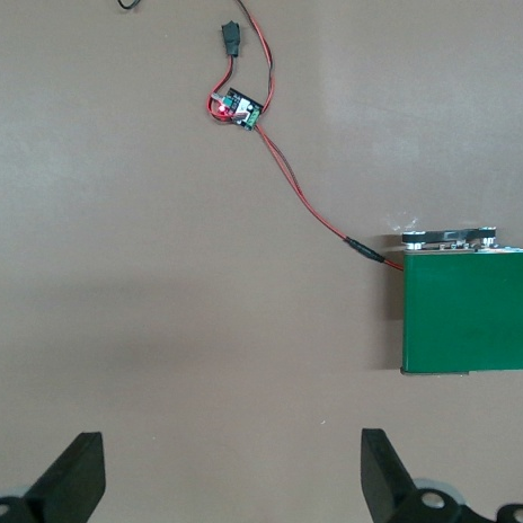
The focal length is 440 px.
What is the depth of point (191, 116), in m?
0.565
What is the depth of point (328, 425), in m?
0.637
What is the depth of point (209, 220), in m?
0.589
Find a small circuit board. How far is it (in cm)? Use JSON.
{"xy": [242, 107], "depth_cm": 55.1}
